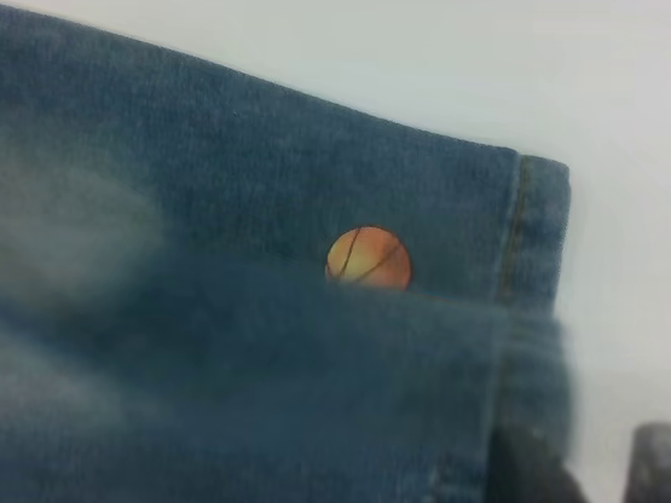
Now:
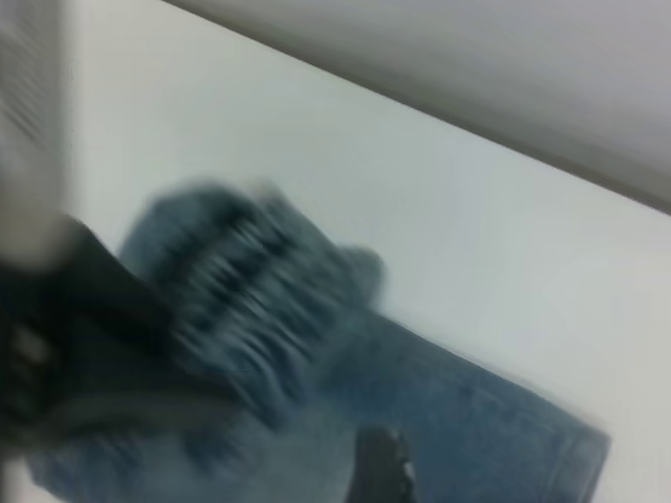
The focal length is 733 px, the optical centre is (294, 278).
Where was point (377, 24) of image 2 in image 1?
out of view
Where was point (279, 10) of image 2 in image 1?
out of view
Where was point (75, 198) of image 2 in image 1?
out of view
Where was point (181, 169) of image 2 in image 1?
out of view
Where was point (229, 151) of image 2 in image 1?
out of view
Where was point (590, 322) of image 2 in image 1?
[389, 82]
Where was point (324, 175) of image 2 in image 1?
out of view
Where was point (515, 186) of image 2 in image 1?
out of view
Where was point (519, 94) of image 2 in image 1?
out of view
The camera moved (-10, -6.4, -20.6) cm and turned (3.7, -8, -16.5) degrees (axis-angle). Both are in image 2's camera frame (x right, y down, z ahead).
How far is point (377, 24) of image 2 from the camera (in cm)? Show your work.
In image 1: out of view, so can't triangulate
Estimated depth ≈ 54.1 cm
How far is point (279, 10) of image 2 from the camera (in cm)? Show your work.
In image 1: out of view, so can't triangulate
Estimated depth ≈ 58.5 cm
